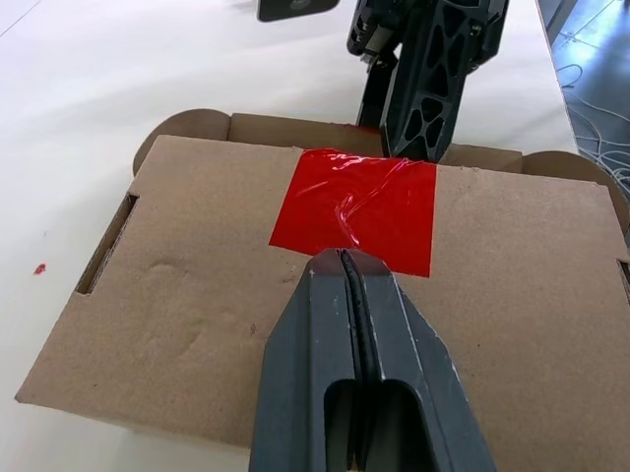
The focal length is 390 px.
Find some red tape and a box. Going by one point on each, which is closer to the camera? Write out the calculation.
Red tape: at (370, 206), depth ≈ 11.5 cm
Box: at (154, 346), depth ≈ 9.3 cm
Depths: 9.3 < 11.5
Answer: box
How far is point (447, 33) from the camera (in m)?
0.132
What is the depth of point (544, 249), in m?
0.105
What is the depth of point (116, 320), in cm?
9.7
